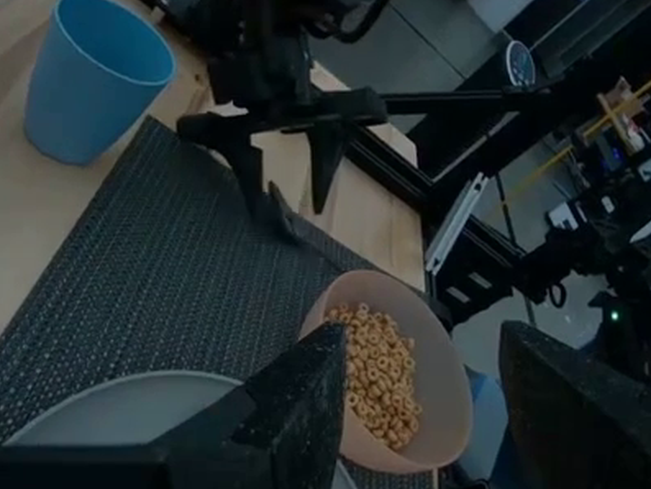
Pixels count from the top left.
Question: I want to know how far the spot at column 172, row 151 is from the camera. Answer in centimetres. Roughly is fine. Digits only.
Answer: 50

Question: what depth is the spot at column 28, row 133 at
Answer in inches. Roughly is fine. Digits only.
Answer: 16

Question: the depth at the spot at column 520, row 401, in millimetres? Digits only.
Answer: 90

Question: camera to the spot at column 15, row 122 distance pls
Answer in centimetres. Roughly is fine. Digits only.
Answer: 41

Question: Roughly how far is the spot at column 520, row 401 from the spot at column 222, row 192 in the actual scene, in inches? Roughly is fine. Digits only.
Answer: 18

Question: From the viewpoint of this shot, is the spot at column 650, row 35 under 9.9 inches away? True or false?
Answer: false

